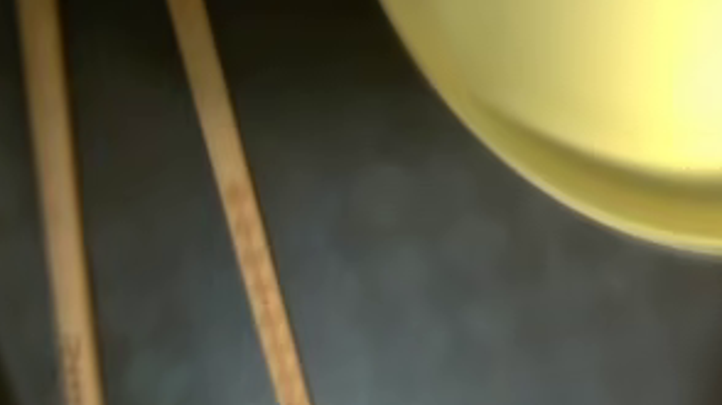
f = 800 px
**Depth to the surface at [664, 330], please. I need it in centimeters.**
It's about 19.3 cm away.

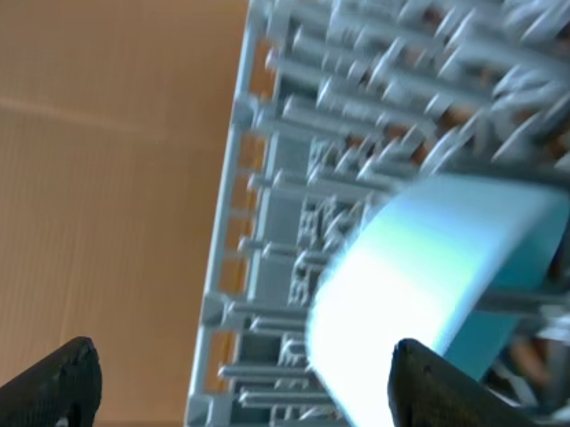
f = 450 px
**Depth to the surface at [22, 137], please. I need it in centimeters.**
It's about 50.1 cm away.

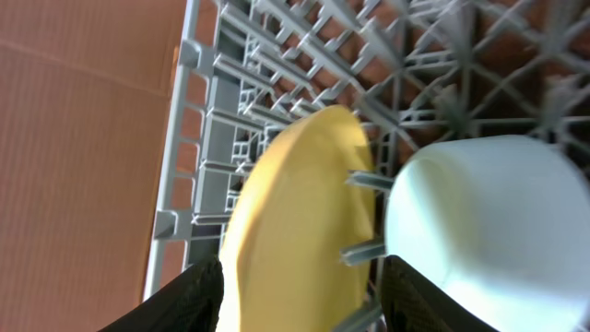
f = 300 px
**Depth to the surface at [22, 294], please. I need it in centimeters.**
It's about 37.9 cm away.

